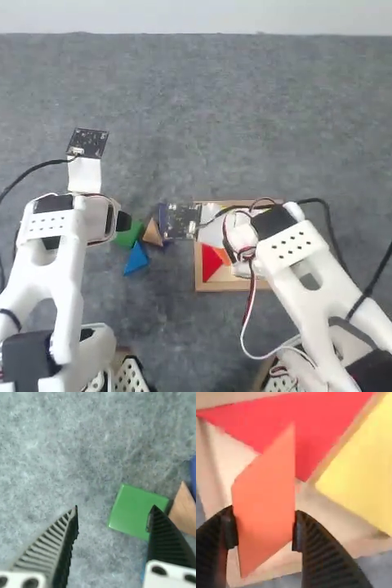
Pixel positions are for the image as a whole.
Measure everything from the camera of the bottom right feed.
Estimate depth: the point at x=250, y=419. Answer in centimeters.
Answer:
Somewhere near 13.3 cm.
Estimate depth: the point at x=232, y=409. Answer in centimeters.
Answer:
Somewhere near 13.0 cm.
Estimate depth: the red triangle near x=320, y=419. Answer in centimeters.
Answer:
Somewhere near 14.3 cm.
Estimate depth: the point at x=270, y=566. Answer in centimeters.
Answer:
Somewhere near 18.1 cm.
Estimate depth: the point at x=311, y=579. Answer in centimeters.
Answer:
Somewhere near 8.8 cm.
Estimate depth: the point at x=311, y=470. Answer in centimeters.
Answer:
Somewhere near 15.5 cm.
